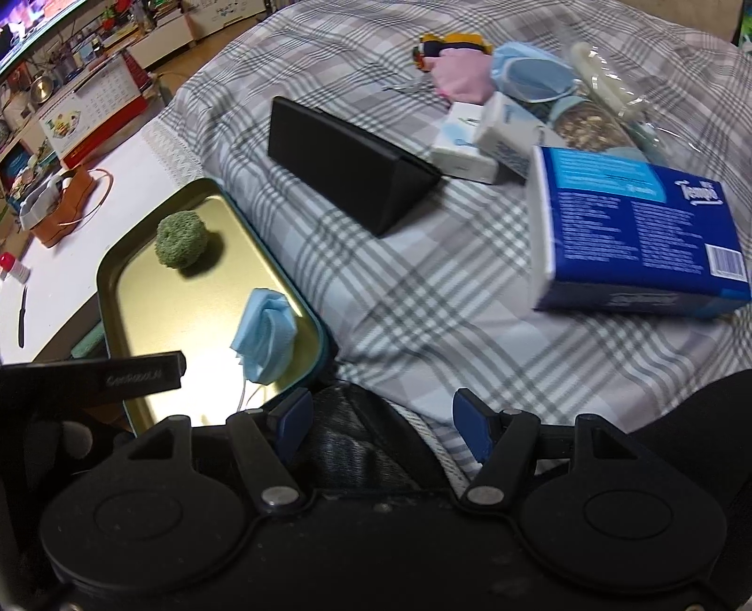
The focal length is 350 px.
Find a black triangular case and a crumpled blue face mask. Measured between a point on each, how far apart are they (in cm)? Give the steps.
Black triangular case: at (348, 164), depth ≈ 23.5 cm
Crumpled blue face mask: at (265, 336), depth ≈ 26.0 cm
Gap across the image ≈ 14.0 cm
Depth gap = 26.0 − 23.5 = 2.5 cm
Distance = √(gap across the image² + depth gap²) = √(14.0² + 2.5²) = 14.2 cm
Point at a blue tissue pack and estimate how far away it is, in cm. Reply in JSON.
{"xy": [630, 225], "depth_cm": 15.4}
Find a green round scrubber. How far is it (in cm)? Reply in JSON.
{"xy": [181, 239], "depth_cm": 30.8}
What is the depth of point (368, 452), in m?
0.21
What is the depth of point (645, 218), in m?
0.15
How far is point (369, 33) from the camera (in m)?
0.38
